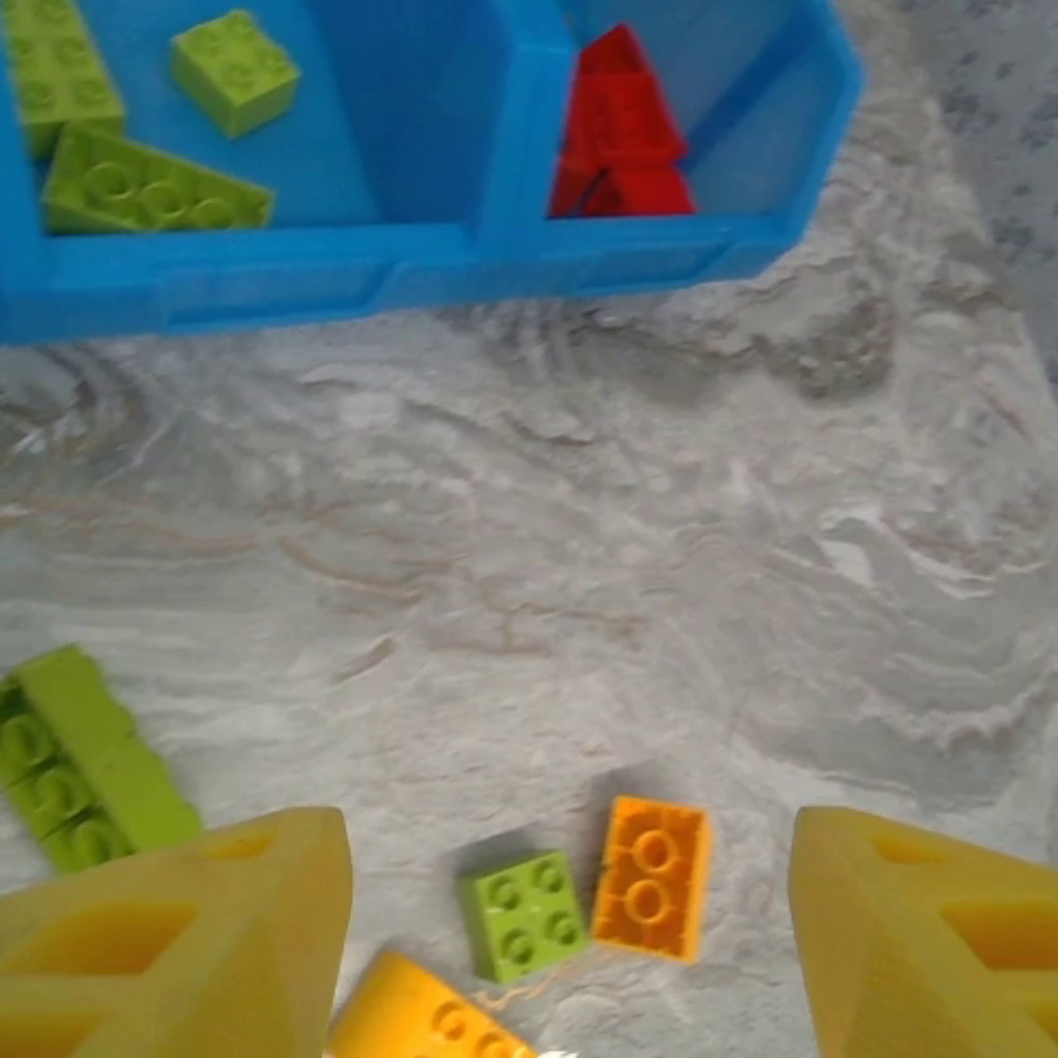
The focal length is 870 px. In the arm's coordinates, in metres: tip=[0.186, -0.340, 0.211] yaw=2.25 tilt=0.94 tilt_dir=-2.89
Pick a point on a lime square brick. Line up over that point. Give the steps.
Lime square brick: pixel (241, 78)
Spot straight below the gripper: (244, 867)
Error right in the picture ≈ -0.041 m
Error up in the picture ≈ 0.261 m
Picture right, in the arm's axes = (cos(yaw), sin(yaw)) = (cos(2.25), sin(2.25)) = (-0.628, 0.778)
Picture up, in the arm's axes = (-sin(yaw), cos(yaw)) = (-0.778, -0.628)
Move = error right × picture right + error up × picture up = -0.041 × (-0.628, 0.778) + 0.261 × (-0.778, -0.628) = (-0.177, -0.196) m
Target = tip + move = (0.186, -0.340) + (-0.177, -0.196) = (0.009, -0.536) m
Length of the move = √((-0.177)² + (-0.196)²) = 0.264 m
Lined up already (within 0.02 m)? 0.264 ≥ 0.02, so no
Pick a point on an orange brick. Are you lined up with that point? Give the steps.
Orange brick: pixel (657, 843)
Spot straight below the gripper: (244, 867)
Error right in the picture ≈ 0.131 m
Error up in the picture ≈ 0.009 m
Picture right, in the arm's axes = (cos(yaw), sin(yaw)) = (cos(2.25), sin(2.25)) = (-0.628, 0.778)
Picture up, in the arm's axes = (-sin(yaw), cos(yaw)) = (-0.778, -0.628)
Move = error right × picture right + error up × picture up = 0.131 × (-0.628, 0.778) + 0.009 × (-0.778, -0.628) = (-0.089, 0.096) m
Target = tip + move = (0.186, -0.340) + (-0.089, 0.096) = (0.097, -0.244) m
Length of the move = √((-0.089)² + 0.096²) = 0.131 m
Lined up (within 0.02 m)? 0.131 ≥ 0.02, so no
